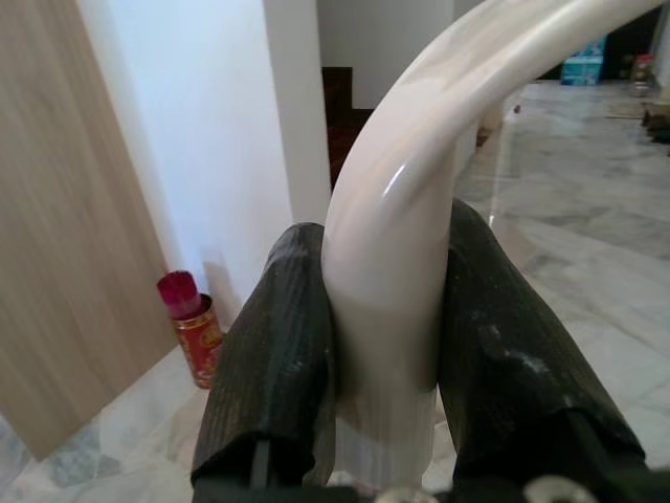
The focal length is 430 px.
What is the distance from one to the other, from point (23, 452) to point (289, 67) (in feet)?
3.216

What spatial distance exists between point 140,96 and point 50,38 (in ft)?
0.563

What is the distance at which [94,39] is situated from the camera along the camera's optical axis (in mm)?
813

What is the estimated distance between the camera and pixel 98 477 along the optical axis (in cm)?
85.3

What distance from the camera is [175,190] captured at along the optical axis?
0.904 meters

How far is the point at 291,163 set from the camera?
738mm

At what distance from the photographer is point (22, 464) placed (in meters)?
0.897

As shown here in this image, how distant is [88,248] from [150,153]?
23.9 cm

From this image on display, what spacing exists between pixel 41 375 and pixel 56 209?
0.340 metres

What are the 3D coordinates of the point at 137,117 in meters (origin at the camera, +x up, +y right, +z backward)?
(0.253, -0.397, -0.853)

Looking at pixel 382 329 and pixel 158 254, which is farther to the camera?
pixel 158 254

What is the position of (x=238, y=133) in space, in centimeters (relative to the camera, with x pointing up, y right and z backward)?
(19.4, -17.0, -74.7)

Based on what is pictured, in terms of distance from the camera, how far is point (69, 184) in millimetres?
835

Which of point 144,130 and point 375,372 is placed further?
point 144,130

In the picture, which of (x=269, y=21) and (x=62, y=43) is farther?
(x=62, y=43)

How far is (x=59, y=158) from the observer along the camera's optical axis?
0.813 metres

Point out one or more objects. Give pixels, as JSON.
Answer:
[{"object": "dustpan", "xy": [418, 157]}]

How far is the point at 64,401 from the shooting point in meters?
0.910
